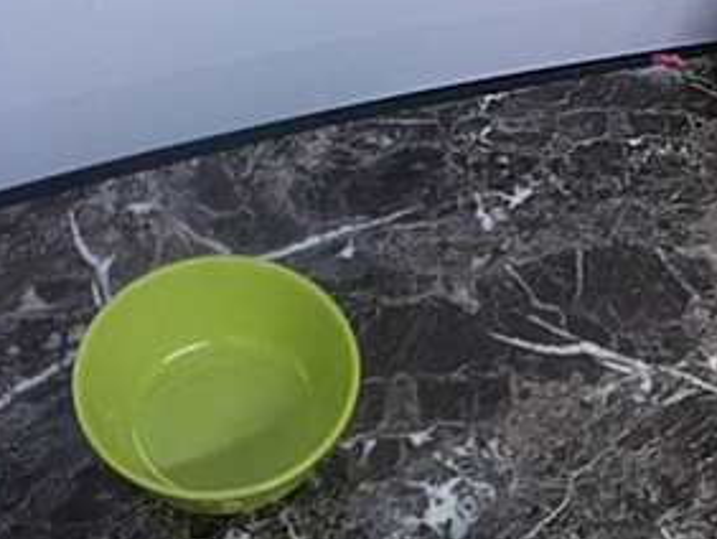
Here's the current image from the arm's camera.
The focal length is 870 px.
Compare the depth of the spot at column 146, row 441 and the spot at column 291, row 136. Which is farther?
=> The spot at column 291, row 136.
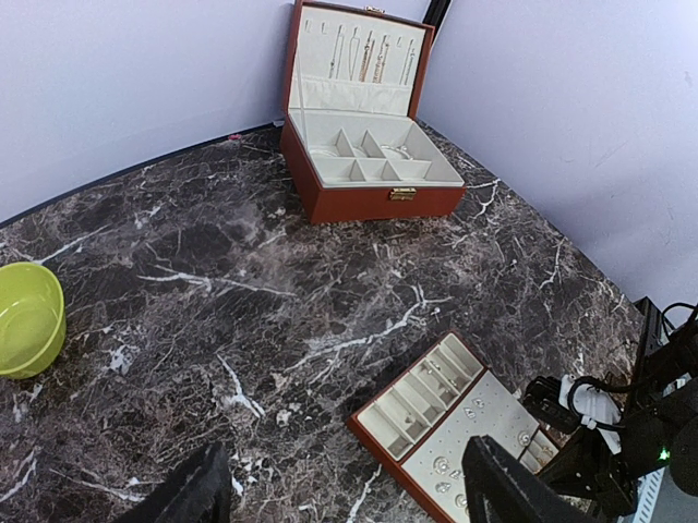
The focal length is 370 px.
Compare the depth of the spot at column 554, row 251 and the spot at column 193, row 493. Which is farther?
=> The spot at column 554, row 251.
